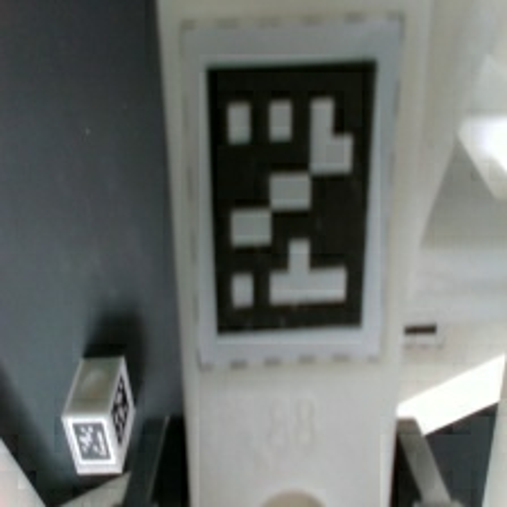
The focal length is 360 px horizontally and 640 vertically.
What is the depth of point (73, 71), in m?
0.189
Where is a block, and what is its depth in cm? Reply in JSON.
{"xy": [98, 417], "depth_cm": 22.4}
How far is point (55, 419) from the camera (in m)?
0.270
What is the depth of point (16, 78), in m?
0.191
